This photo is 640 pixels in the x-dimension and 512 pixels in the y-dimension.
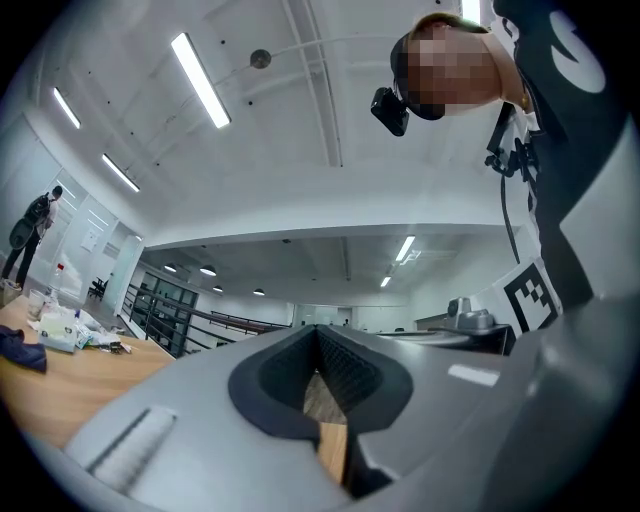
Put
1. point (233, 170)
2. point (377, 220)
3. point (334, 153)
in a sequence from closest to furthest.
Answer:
point (377, 220) → point (334, 153) → point (233, 170)

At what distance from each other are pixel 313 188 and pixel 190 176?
2980 mm

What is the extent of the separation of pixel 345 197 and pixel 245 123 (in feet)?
6.72

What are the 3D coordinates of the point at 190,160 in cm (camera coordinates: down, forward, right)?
(-195.1, 229.3, -263.9)

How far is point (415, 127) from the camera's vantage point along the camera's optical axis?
5.189 feet

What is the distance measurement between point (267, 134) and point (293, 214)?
1523mm

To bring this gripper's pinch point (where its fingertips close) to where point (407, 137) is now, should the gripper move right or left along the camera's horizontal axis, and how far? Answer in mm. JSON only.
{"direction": "right", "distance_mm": 1369}

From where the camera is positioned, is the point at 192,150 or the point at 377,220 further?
the point at 192,150

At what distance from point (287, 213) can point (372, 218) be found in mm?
1112

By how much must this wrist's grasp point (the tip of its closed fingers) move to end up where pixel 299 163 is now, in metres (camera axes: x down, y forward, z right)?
(-1.687, 2.372, -0.320)

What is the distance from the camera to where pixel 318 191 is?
2.09 m

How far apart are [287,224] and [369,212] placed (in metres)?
1.04

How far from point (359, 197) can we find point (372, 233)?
1.705ft

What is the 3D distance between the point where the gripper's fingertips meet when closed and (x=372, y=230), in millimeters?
1763

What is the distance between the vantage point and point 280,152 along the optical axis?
2.31m

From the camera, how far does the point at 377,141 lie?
1915 millimetres

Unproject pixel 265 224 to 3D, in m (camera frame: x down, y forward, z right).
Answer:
(-0.403, 2.004, -0.709)

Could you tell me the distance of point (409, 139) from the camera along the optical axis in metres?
1.76

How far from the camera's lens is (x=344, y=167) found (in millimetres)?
2207

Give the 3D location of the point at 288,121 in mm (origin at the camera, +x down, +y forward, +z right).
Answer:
(-2025, 1849, -431)

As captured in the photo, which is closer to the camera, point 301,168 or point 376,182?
point 376,182

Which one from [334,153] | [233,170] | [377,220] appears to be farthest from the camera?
[233,170]

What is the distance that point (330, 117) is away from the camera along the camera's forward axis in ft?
5.47

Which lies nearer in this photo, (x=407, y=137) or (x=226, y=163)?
(x=407, y=137)

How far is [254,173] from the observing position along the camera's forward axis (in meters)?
2.69

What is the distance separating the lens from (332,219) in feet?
5.89
